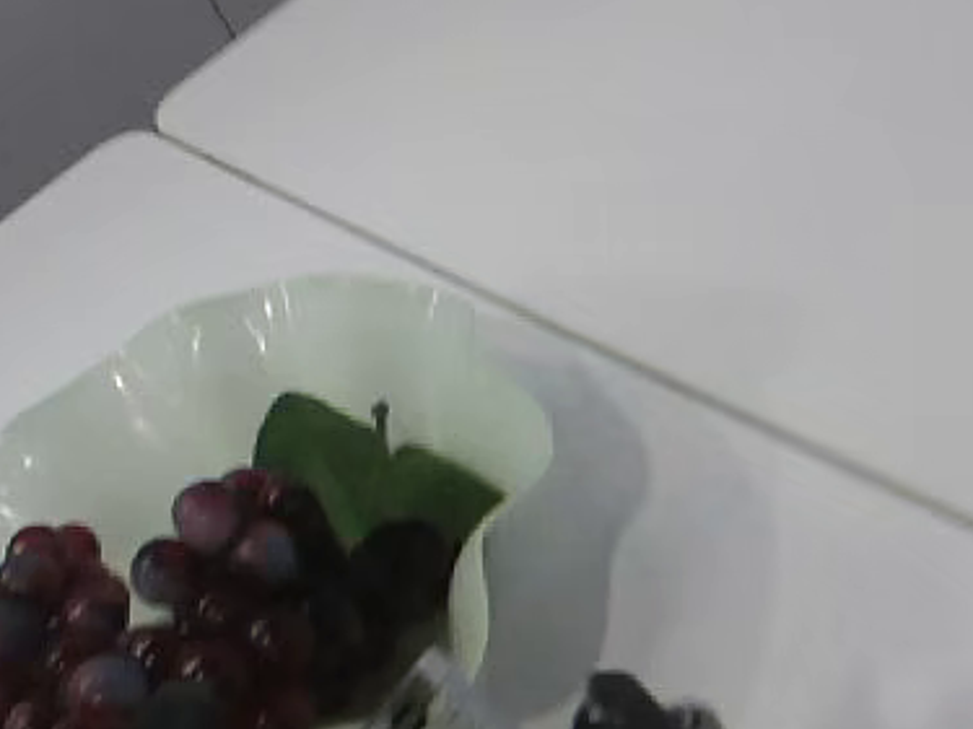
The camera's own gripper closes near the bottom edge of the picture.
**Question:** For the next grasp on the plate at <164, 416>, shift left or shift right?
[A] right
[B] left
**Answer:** B

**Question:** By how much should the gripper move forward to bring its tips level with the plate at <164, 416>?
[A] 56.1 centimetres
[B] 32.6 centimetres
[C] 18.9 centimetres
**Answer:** B

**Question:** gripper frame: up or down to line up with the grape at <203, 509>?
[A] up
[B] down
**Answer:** B

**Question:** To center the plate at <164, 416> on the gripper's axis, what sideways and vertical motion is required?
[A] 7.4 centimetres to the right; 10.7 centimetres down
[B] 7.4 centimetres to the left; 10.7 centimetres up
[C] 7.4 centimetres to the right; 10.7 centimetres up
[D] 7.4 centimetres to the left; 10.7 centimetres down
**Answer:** D

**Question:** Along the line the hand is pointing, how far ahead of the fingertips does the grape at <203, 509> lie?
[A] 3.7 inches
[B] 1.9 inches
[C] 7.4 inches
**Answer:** C

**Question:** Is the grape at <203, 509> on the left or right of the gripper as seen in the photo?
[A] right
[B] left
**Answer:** B

